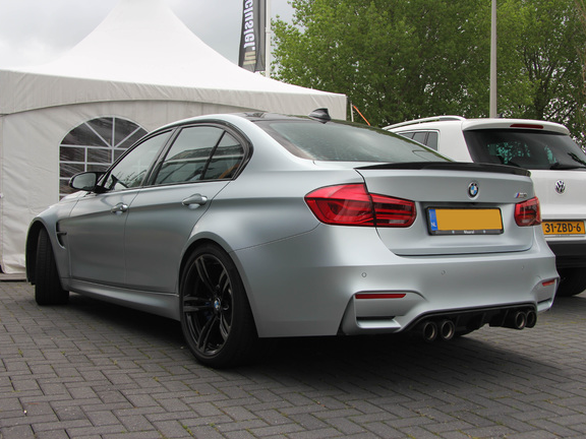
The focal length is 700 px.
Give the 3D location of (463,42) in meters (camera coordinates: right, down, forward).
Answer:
(7.18, -7.48, 29.49)

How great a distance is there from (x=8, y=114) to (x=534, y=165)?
6986 millimetres

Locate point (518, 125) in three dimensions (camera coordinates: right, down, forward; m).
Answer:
(2.08, -0.87, 6.45)

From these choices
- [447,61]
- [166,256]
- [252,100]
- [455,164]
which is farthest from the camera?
[447,61]

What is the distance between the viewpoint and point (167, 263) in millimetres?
4382

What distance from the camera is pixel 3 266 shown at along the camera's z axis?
375 inches

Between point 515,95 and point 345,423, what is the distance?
98.9 feet

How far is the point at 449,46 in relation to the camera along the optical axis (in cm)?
2860

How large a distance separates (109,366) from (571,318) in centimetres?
408

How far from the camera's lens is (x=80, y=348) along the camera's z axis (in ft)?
15.0

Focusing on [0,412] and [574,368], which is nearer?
[0,412]

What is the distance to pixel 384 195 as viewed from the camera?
3.40 m

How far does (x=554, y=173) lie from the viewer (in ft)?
21.2

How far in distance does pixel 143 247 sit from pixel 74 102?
20.2ft

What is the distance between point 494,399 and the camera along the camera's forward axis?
3457mm

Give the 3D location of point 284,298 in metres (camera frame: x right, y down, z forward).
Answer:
(-0.04, 0.39, 3.50)

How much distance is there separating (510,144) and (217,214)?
140 inches

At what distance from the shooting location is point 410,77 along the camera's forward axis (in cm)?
2962

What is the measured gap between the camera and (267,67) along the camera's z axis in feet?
62.4

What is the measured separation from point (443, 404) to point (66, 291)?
4147 millimetres

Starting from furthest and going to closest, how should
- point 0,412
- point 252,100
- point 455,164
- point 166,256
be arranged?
point 252,100 → point 166,256 → point 455,164 → point 0,412

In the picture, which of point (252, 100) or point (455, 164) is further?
point (252, 100)

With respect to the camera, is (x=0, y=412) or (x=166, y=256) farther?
(x=166, y=256)
